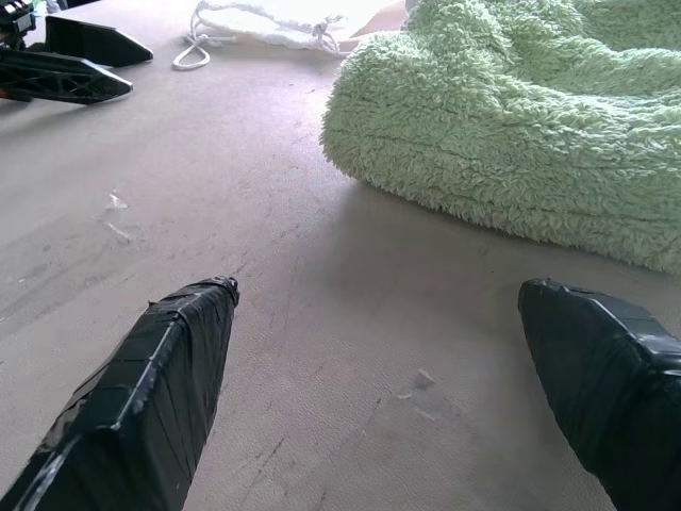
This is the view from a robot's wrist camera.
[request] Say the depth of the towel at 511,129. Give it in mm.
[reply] 110 mm
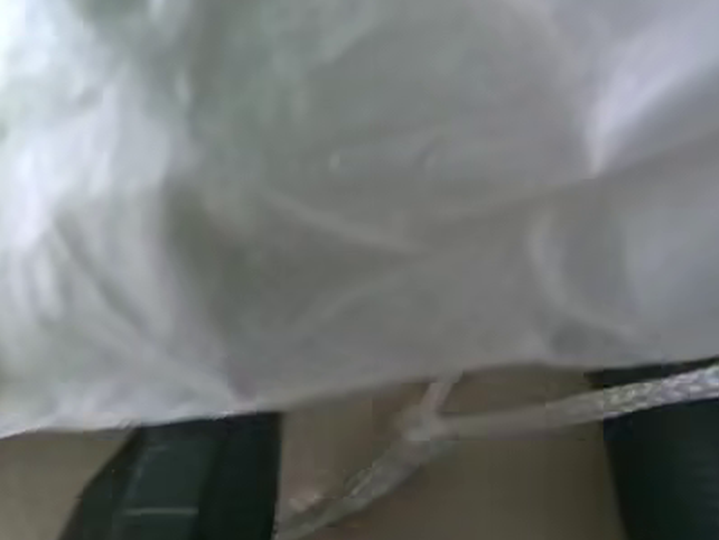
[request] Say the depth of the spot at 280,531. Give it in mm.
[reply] 91 mm
